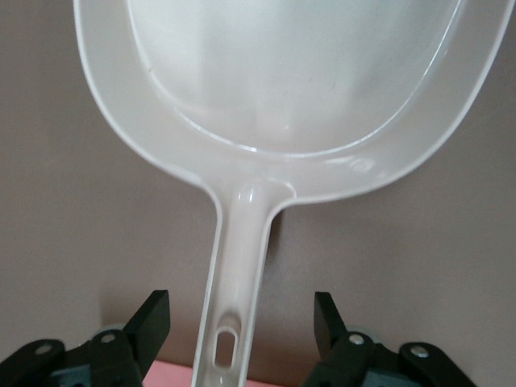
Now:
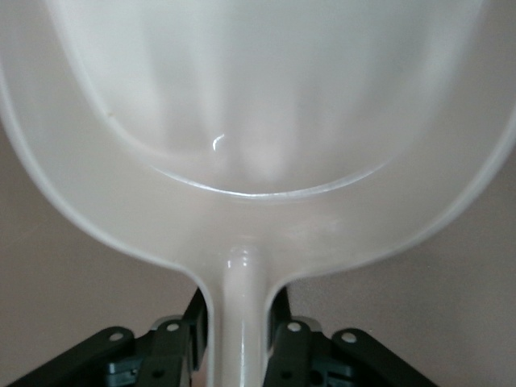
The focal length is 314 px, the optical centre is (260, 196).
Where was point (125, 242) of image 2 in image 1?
[148, 160]
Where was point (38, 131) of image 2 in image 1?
[93, 61]
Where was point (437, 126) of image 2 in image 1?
[407, 111]
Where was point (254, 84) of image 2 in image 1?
[268, 57]
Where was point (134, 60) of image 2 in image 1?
[174, 22]
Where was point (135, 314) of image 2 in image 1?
[133, 246]
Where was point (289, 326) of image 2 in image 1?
on the gripper
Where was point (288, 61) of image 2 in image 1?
[298, 43]
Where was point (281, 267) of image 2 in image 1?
[270, 200]
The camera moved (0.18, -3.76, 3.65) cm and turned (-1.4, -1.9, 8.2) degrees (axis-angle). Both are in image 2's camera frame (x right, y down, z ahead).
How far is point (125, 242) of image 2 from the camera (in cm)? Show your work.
Match in image 1: (148, 160)
Lens distortion: small
Without the rotation = (148, 160) rotated by (1.4, 1.9, -8.2) degrees = (155, 168)
Parallax in y = 168 - 242 = -74 px
Pixels from centre = 168 - 196 = -28 px
Depth = (focal length * move down - pixels from centre * move ahead) / parallax = (314 * (-3.76) - (-28) * 3.65) / (-74) = (-1180.64 - (-102.2)) / (-74) = -1078.44 / (-74) = 14.6 cm
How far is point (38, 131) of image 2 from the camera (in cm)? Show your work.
Match in image 1: (93, 61)
Lens distortion: small
Without the rotation = (93, 61) rotated by (1.4, 1.9, -8.2) degrees = (87, 79)
Parallax in y = 79 - 131 = -52 px
Pixels from centre = 79 - 196 = -117 px
Depth = (focal length * move down - pixels from centre * move ahead) / parallax = (314 * (-3.76) - (-117) * 3.65) / (-52) = (-1180.64 - (-427.05)) / (-52) = -753.59 / (-52) = 14.5 cm
